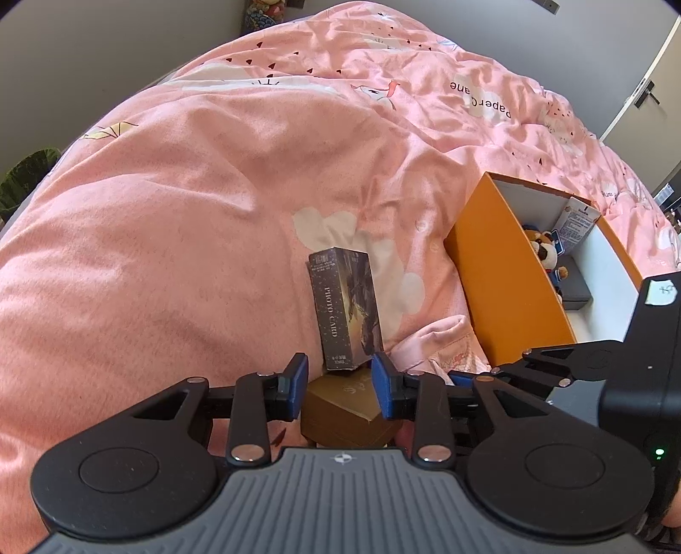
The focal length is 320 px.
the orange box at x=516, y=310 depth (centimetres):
24.9
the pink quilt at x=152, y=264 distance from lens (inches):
5.3
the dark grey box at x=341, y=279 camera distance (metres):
0.228
